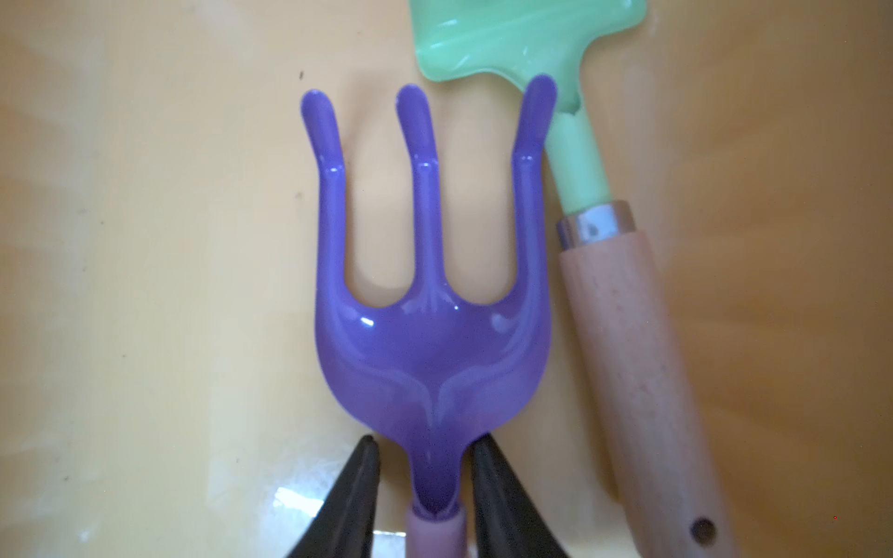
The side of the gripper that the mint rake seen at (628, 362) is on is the right.
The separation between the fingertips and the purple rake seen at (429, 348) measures 3.0 cm.
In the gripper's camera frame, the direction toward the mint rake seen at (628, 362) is up.
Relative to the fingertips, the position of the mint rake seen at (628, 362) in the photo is higher.
